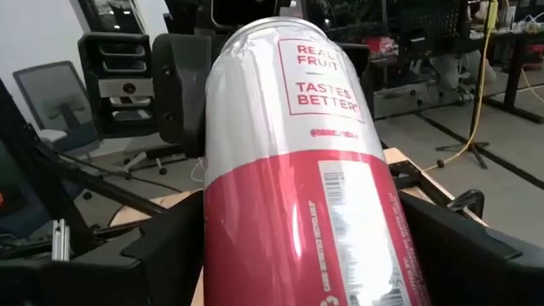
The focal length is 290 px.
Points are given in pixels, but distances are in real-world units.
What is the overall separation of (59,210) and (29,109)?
104.12 inches

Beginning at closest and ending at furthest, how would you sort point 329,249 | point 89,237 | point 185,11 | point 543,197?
point 329,249, point 185,11, point 89,237, point 543,197

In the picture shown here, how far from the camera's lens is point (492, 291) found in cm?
5.9

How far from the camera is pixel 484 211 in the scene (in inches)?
65.77

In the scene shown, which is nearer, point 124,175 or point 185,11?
point 185,11

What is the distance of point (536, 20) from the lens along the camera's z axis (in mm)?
2335

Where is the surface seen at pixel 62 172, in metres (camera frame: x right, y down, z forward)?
(-0.381, 0.035, 0.528)

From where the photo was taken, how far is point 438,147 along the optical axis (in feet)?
7.786

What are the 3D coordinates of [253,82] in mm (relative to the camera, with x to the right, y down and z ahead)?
(-6, -22, 88)

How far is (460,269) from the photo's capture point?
0.068 meters

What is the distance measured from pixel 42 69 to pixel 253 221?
329.3cm

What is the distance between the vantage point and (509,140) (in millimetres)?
2255

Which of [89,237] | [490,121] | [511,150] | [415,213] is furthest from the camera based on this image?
[490,121]

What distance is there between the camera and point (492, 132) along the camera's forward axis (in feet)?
7.955

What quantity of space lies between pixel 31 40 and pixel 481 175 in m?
3.874

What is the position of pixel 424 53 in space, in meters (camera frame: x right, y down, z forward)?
(1.115, -0.725, 2.051)

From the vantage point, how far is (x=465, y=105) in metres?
2.980

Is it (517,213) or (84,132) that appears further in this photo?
(84,132)

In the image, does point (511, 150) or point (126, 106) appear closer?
point (126, 106)

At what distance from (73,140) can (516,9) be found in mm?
3981

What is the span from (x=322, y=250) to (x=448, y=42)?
2500 mm

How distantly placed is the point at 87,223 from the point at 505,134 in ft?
9.674

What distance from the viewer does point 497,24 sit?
228.7 cm
